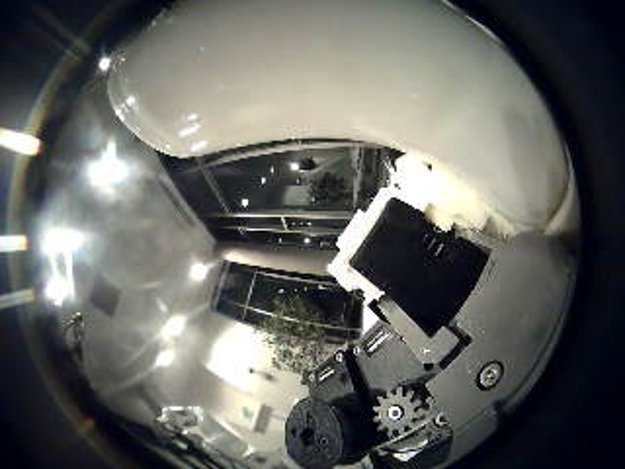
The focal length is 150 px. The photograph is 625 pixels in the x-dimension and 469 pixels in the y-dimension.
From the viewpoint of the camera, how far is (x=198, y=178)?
2.659m

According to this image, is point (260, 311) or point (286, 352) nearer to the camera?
point (286, 352)

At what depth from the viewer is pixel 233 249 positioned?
10.920ft

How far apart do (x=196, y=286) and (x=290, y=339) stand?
2.673 metres

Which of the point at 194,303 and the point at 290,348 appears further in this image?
the point at 194,303

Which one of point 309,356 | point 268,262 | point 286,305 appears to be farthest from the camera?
point 268,262

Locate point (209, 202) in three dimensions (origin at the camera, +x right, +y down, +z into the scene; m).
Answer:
(-2.343, -0.691, 3.013)

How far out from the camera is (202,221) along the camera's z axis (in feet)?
10.526

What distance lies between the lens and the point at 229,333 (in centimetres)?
289.3

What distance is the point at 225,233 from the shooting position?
11.992ft

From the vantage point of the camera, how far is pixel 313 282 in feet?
11.820

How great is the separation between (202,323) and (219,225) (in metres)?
2.656

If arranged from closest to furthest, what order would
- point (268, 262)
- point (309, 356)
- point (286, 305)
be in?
point (309, 356)
point (286, 305)
point (268, 262)

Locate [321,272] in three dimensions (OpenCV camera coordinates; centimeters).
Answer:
(21.2, 78.4, 277.0)

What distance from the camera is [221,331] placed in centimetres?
291.6

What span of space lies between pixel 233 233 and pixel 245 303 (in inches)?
74.84

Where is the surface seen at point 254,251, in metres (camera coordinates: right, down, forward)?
(-1.239, 0.434, 3.180)

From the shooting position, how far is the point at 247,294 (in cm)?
366.9

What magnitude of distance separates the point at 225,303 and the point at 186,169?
3.533 meters

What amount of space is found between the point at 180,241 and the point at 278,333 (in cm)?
281.1

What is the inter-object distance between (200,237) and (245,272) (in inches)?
64.42

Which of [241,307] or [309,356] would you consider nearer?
[309,356]

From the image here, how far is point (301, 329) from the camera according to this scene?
2155mm
